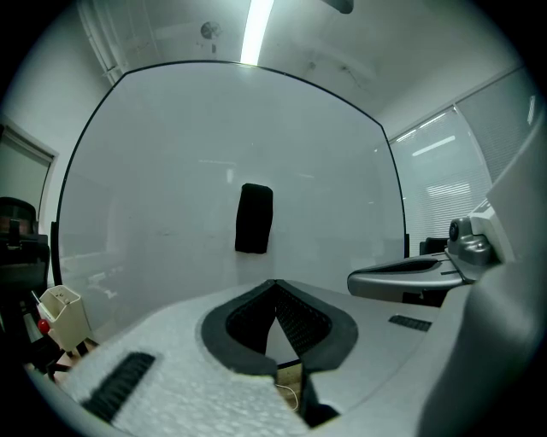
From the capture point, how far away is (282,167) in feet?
0.838

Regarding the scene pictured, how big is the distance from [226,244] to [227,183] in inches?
4.24

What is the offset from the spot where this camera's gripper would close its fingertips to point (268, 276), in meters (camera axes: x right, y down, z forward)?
(-0.017, 0.055, 0.112)

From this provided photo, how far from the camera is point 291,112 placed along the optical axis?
28.5 cm

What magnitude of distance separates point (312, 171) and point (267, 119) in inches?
6.43

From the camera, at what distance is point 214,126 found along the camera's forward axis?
220mm

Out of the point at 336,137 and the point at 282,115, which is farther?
the point at 336,137

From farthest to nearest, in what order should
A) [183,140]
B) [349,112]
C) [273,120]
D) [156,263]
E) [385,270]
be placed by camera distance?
[349,112]
[273,120]
[183,140]
[156,263]
[385,270]

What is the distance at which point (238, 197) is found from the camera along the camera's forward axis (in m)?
0.221

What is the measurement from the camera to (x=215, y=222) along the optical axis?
8.08 inches

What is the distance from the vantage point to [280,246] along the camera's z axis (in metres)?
0.236

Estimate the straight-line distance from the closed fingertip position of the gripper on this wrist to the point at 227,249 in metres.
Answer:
0.129

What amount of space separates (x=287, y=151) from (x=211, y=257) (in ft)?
0.851

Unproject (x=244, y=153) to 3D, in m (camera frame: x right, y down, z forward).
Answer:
(-0.057, -0.126, 0.234)

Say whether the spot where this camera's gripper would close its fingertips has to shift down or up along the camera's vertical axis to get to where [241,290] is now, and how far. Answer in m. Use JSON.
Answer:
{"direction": "down", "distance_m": 0.075}

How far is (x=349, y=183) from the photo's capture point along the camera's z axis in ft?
1.036

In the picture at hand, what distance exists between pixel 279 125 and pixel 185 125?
0.206m

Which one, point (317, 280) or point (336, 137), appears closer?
point (317, 280)

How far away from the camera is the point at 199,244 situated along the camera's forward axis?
0.193 m

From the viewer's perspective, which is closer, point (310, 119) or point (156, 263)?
point (156, 263)

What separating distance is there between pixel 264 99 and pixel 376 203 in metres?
0.450

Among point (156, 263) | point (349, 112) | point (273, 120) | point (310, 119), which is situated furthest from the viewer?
point (349, 112)

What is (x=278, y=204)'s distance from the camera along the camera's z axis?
0.243 metres

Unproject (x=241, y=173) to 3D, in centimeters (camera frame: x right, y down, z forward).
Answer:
(-6.0, -8.1, 22.8)

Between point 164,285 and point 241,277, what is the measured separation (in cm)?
13.7

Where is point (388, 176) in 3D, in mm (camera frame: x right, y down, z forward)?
(463, -168, 408)

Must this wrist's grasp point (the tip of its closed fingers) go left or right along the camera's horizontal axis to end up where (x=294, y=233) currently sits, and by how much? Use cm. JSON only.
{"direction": "right", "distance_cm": 3.2}
